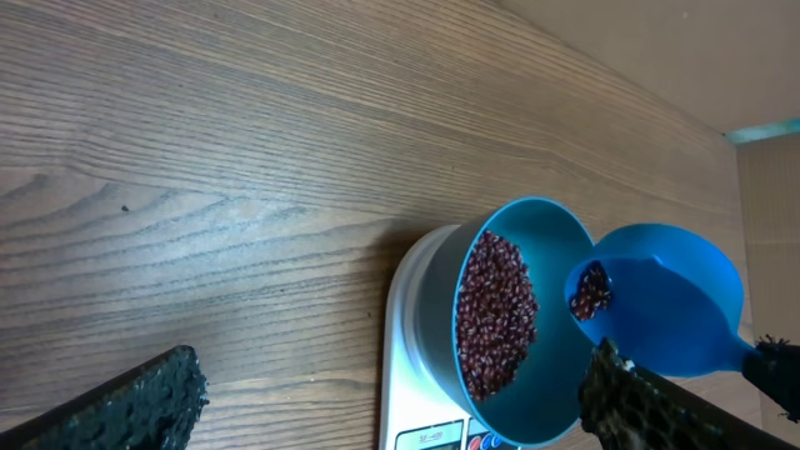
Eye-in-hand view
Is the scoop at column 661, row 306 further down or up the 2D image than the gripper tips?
The scoop at column 661, row 306 is further up in the 2D image.
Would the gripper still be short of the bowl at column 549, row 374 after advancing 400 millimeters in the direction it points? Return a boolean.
False
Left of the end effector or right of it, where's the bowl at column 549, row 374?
Should be right.
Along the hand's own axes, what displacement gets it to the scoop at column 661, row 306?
The gripper should go 144 millimeters to the right, 65 millimeters down and 109 millimeters forward.
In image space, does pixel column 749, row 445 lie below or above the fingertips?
Pixel column 749, row 445 appears below the fingertips in the frame.
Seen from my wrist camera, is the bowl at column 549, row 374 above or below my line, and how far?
Target offset 183 millimeters down.
